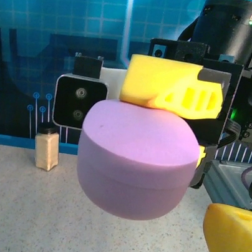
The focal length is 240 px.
<question>I'd like the distance from the camera to the lilac charging case near [136, 159]. Measure in inches. Digits only.</question>
<answer>2.8</answer>
<question>Any idea how wide the lilac charging case near [136, 159] is (inches)? Digits only.</question>
<answer>1.5</answer>
